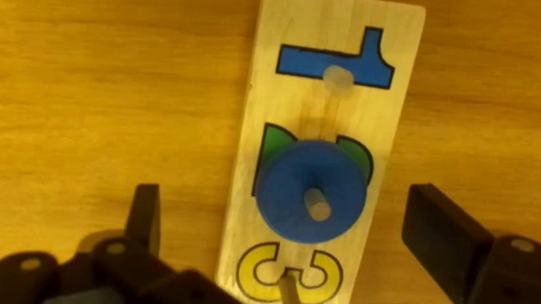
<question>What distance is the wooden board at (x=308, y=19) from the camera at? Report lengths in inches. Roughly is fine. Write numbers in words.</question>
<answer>Six inches.</answer>
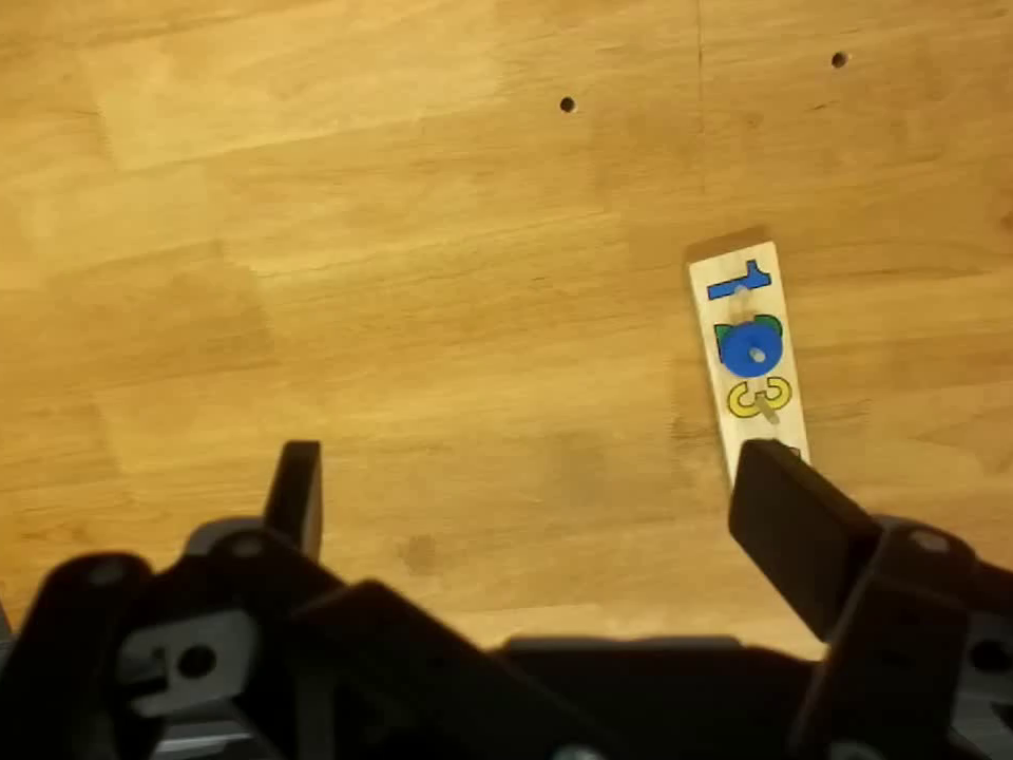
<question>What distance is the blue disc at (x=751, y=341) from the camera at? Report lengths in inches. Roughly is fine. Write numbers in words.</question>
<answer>Twenty inches.</answer>
